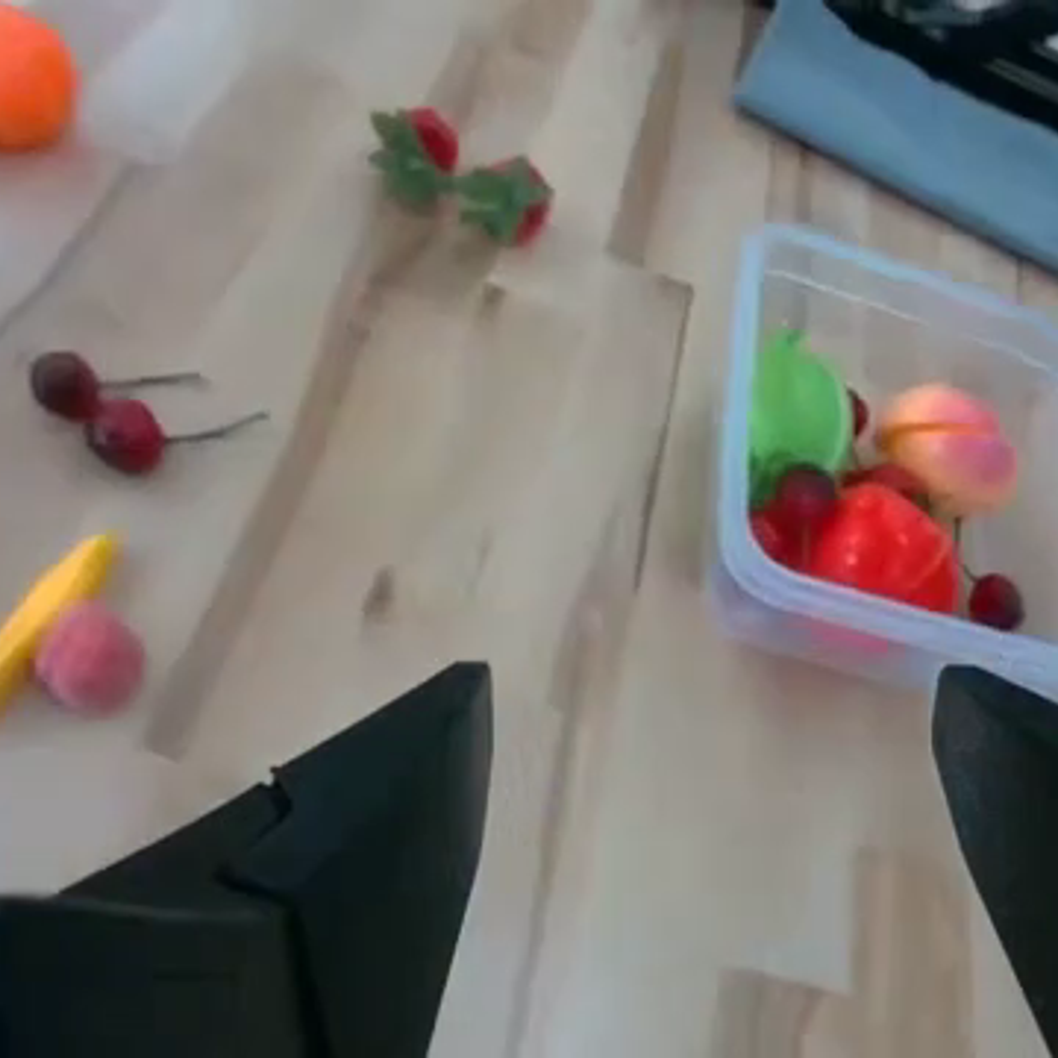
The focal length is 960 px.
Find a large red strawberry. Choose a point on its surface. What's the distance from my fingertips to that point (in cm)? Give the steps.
Where the fingertips would meet: pixel (719, 706), depth ≈ 11.0 cm
Large red strawberry: pixel (501, 189), depth ≈ 39.2 cm
Forward = object depth − fingertip depth = 39.2 − 11.0 = 28.2 cm
Right of the fingertips ≈ -6.4 cm
Down from the fingertips ≈ -16.4 cm
Straight-line distance = √(forward² + right² + down²) = √(28.2² + (-6.4)² + (-16.4)²) = 33.2 cm
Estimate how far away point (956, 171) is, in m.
0.549
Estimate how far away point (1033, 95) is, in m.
0.614
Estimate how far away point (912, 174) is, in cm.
53.2
